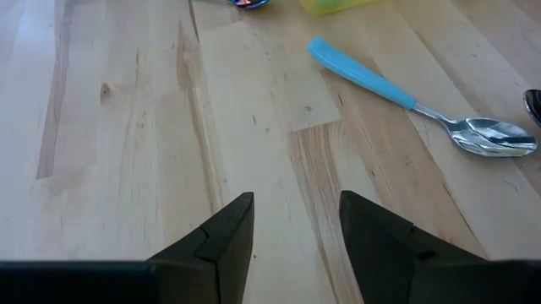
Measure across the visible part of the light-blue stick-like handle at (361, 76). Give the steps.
Physical span ~ 8.5 cm
Endpoints: (310, 43), (410, 108)
Span in pixels = sqrt((410 - 310)**2 + (108 - 43)**2) = 119 px
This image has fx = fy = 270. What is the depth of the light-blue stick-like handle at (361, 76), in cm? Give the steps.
Depth = focal length * physical span / span in pixels = 270 * 8.5 / 119 = 19.3 cm
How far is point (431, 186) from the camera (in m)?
0.164
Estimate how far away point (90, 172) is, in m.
0.189
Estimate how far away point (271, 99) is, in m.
0.205
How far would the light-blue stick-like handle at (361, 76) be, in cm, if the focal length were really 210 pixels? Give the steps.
Depth = focal length * physical span / span in pixels = 210 * 8.5 / 119 = 15.0 cm
